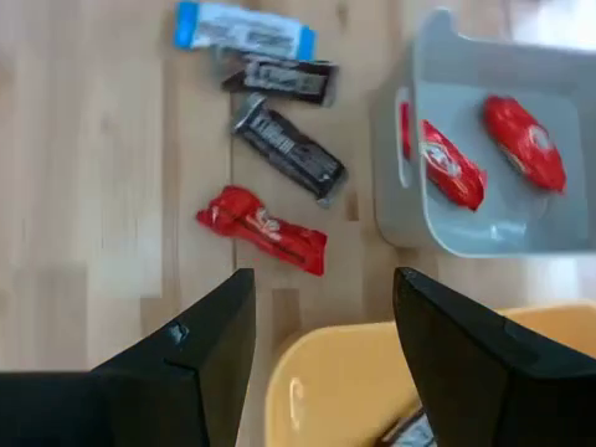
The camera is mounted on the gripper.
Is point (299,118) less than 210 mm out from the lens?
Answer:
nope
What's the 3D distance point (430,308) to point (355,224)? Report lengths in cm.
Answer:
19.7
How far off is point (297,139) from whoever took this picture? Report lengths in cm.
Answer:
26.8
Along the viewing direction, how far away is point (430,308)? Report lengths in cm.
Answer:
8.5
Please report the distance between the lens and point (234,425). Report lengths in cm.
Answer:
8.1
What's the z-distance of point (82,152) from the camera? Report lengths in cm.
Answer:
25.0
